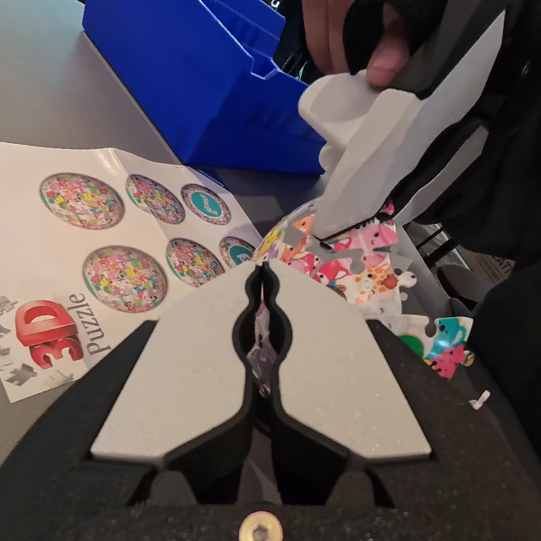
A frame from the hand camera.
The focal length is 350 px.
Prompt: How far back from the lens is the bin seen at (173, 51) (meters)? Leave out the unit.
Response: 0.28

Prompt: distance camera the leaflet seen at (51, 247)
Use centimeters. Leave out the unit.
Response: 18

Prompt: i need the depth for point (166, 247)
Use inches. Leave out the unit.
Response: 9

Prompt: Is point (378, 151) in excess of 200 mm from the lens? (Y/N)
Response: N

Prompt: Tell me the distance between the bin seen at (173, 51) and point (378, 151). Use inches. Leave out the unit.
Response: 9

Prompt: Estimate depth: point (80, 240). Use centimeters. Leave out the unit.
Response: 19

